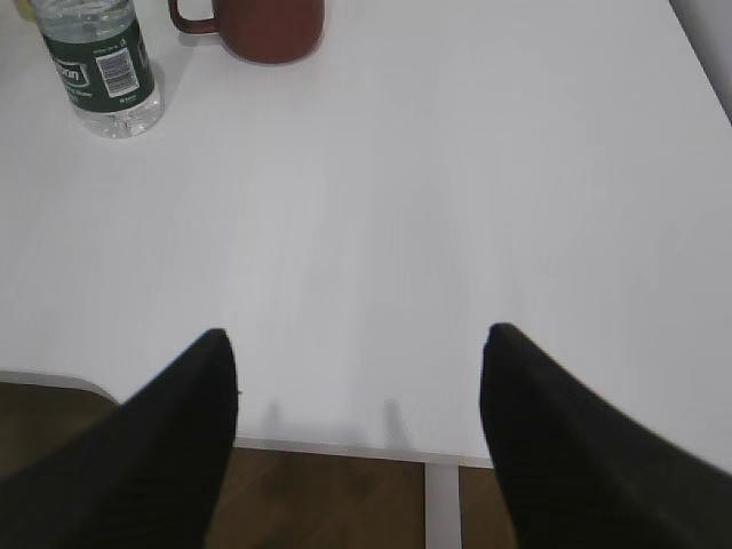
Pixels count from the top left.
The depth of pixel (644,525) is 0.060 m.
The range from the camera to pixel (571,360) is 0.317 m.
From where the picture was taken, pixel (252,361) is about 0.301 m away.
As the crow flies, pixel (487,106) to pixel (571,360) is 0.214 m.
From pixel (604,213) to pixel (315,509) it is 0.265 m.
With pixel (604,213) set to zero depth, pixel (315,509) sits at -0.124 m.
